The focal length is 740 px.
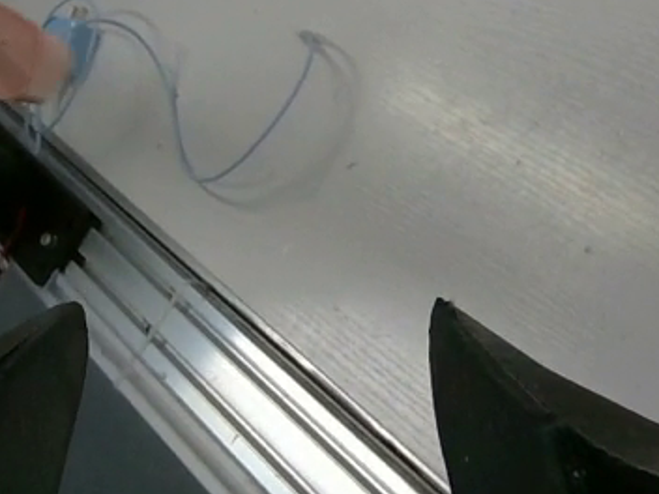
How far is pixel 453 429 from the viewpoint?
12.7cm

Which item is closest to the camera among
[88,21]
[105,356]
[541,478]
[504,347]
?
[541,478]

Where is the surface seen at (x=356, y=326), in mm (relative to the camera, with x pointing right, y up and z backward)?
(15, -45, -425)

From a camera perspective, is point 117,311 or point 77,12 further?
point 77,12

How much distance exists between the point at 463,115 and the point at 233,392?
0.21 meters

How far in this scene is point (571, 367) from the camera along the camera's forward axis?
36.6cm

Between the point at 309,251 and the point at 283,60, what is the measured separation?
0.14m

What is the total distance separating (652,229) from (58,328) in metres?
0.31

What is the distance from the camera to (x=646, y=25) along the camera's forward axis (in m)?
0.38

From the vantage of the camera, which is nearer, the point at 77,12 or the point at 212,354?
the point at 212,354

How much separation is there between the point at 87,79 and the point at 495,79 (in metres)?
0.34

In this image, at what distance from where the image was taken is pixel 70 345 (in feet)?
0.44

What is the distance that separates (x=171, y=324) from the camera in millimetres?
487

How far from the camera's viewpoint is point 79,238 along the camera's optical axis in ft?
1.78

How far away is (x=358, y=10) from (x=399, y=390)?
0.24 meters

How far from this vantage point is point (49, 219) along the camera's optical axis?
557 mm

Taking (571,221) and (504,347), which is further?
(571,221)

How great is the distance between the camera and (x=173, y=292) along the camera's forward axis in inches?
19.39

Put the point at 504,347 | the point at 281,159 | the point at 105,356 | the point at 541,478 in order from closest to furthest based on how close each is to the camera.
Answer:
1. the point at 541,478
2. the point at 504,347
3. the point at 281,159
4. the point at 105,356

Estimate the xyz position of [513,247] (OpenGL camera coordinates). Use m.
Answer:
(0.096, 0.000, -0.392)

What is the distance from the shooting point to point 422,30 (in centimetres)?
44.4

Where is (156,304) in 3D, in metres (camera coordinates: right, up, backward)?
(-0.119, -0.039, -0.498)

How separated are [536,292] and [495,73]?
126 millimetres
